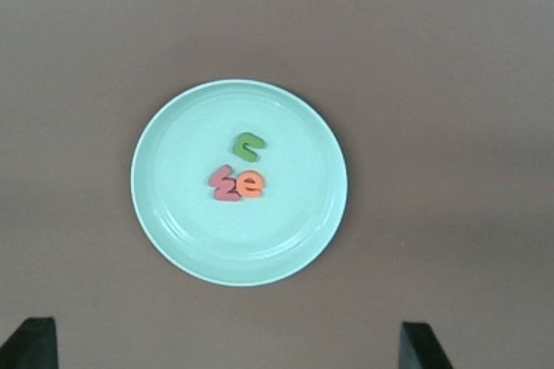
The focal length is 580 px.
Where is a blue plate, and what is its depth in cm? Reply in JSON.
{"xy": [246, 241], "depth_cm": 56.6}
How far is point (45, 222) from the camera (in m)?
0.577
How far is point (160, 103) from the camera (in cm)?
54.6
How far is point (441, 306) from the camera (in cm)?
57.6
